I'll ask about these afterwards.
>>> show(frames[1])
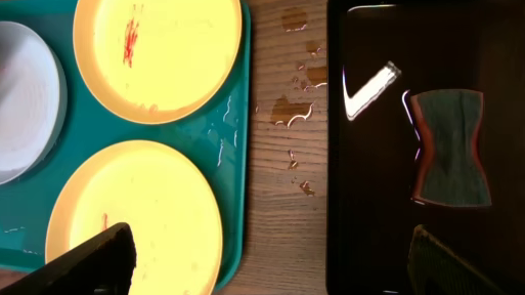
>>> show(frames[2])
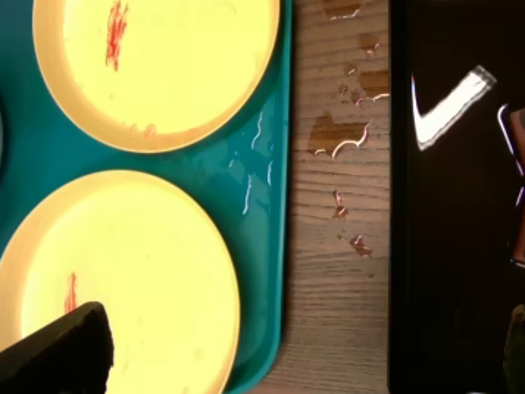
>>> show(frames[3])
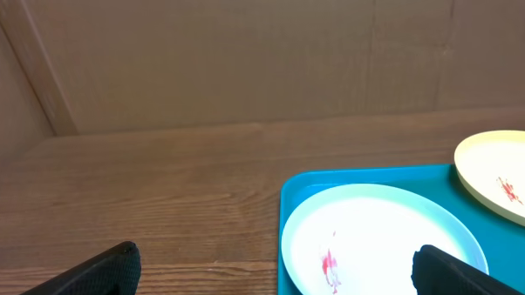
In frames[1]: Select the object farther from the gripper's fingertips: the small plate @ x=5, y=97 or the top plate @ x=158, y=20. The small plate.
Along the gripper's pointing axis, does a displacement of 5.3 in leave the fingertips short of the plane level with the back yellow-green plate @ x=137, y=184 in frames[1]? Yes.
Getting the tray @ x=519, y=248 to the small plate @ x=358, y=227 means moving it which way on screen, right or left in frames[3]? Left.
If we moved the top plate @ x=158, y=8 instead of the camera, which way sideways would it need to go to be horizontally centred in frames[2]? Right.
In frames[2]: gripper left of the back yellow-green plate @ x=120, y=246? No.
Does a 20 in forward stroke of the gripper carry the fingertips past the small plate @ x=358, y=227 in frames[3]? Yes.
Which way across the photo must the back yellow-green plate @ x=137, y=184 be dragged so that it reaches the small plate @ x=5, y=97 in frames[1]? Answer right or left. Left.
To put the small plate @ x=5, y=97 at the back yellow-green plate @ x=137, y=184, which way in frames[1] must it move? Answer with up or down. Down.
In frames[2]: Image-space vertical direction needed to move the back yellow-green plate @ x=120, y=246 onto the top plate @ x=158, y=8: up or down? Up.
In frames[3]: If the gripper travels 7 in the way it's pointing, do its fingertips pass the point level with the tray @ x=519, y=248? Yes.
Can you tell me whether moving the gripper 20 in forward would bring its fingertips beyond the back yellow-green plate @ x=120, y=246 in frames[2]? Yes.
